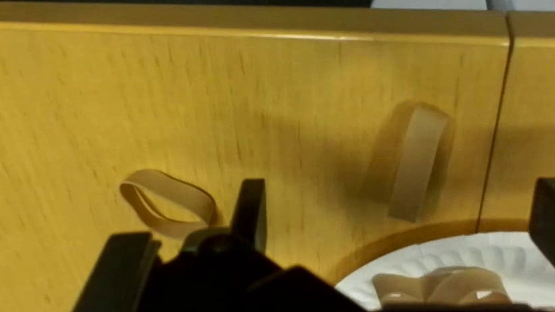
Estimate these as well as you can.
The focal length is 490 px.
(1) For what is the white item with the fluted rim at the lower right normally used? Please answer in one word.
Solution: Serving
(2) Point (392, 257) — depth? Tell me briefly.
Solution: Around 232 millimetres.
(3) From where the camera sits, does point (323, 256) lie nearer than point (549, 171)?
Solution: no
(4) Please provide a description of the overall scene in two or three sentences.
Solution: Two tan bands lie apart from each other on a glossy, yellowish wood-grain surface. At the lower right, a white plate with a fluted rim holds more tan bands. Dark gripper parts are visible along the bottom and at the right edge of the view.
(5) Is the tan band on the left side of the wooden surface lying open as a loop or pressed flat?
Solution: Open as a loop
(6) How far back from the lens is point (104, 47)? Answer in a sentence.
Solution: The camera is 224 millimetres from point (104, 47).
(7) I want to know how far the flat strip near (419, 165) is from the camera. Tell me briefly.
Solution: 198 millimetres.
